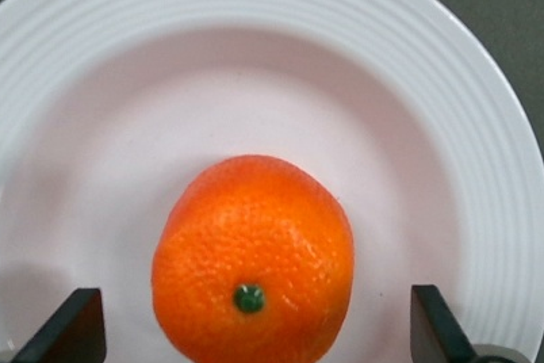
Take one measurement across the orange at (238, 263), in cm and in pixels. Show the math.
Real size ≈ 5.9 cm
Opposite edges: (162, 233), (348, 308)
Size in pixels = √((348 - 162)² + (308 - 233)²) = 201 px
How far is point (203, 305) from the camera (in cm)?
14.0
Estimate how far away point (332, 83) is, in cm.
18.4
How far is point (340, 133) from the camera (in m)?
0.19
